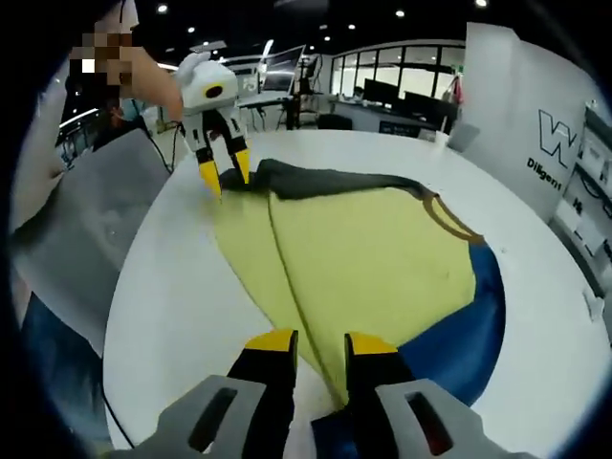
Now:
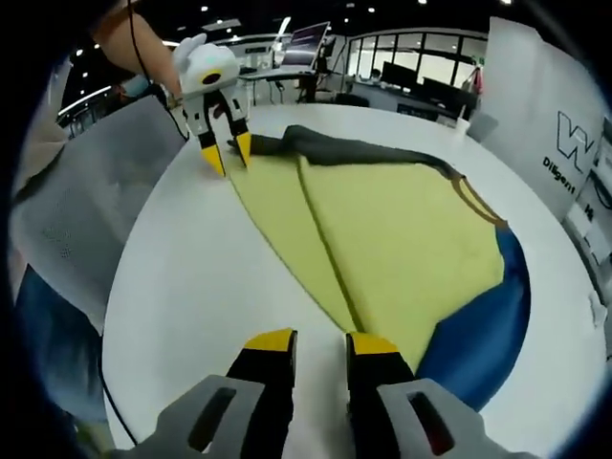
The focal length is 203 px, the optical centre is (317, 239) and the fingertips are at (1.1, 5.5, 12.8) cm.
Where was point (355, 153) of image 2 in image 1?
[325, 184]
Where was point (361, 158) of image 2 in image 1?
[332, 188]
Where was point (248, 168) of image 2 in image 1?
[223, 206]
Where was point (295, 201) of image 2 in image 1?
[264, 240]
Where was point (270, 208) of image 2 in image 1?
[241, 248]
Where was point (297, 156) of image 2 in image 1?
[268, 192]
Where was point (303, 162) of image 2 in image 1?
[273, 198]
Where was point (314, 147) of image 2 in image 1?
[284, 182]
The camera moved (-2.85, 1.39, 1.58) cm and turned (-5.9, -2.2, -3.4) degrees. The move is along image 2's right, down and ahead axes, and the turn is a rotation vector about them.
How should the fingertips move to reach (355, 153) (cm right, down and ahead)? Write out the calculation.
Same point in image 1: (325, 184)
Lens distortion: too large to triangulate
Depth by eye ≈ 29.9 cm
Right of the camera ≈ 5.9 cm
Down from the camera ≈ -13.6 cm
From the fingertips = (right, down, depth) - fingertips = (5.9, -13.6, 29.9) - (1.1, 5.5, 12.8) = (4.8, -19.1, 17.1) cm
Is that point where the fingertips would close? no
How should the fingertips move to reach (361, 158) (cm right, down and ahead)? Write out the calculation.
Same point in image 1: (332, 188)
Lens distortion: too large to triangulate
Depth by eye ≈ 29.3 cm
Right of the camera ≈ 6.8 cm
Down from the camera ≈ -12.6 cm
From the fingertips = (right, down, depth) - fingertips = (6.8, -12.6, 29.3) - (1.1, 5.5, 12.8) = (5.7, -18.1, 16.5) cm
Is that point where the fingertips would close? no
